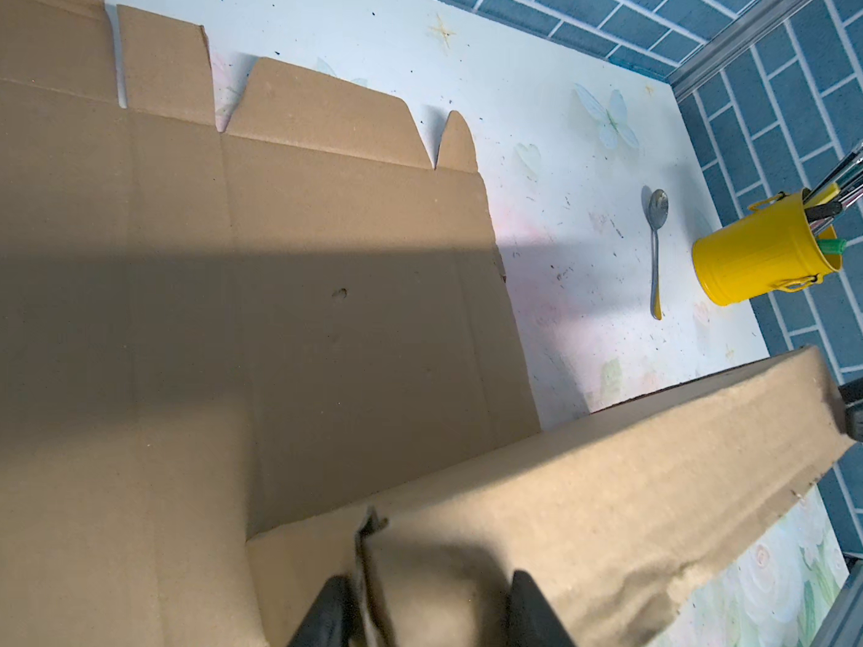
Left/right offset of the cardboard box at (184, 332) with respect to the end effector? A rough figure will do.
Left 0.12 m.

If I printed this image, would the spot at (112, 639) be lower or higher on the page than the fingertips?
Lower.

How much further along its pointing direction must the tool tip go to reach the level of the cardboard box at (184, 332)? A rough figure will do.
0.14 m.

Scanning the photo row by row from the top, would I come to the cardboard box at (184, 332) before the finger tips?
Yes.

